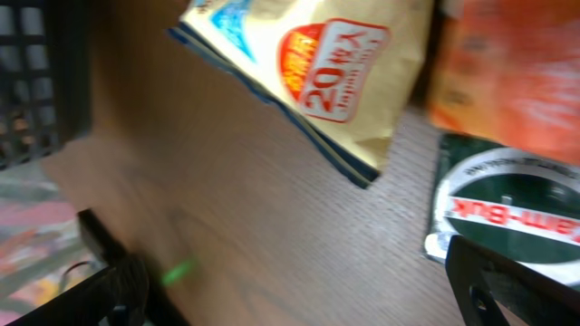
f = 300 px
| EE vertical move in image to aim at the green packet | up |
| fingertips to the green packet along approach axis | 0.02 m |
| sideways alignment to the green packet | right: 0.08 m |
